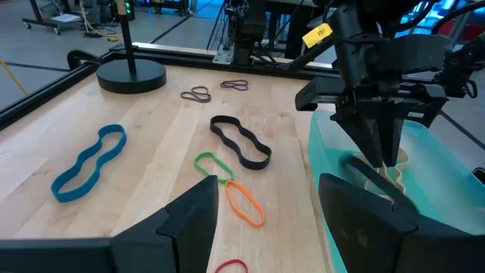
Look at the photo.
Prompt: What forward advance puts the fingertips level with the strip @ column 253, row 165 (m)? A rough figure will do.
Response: 0.23

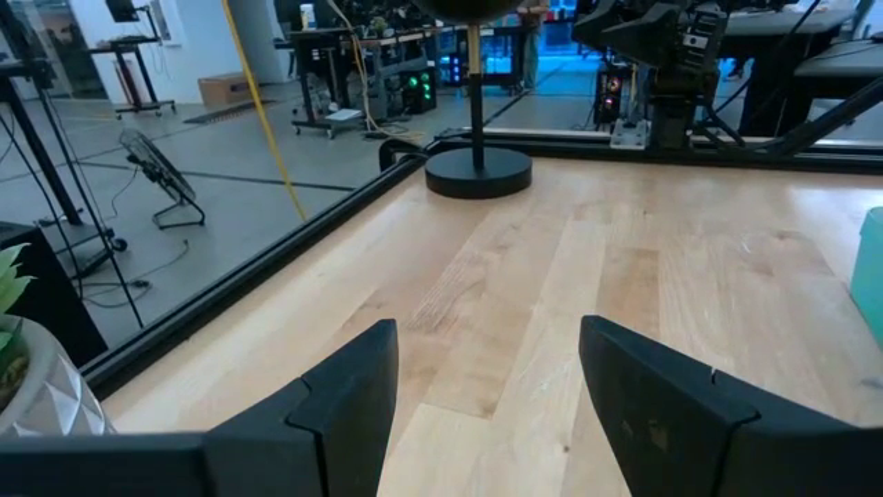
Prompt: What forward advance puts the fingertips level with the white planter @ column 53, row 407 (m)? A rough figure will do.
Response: 0.02

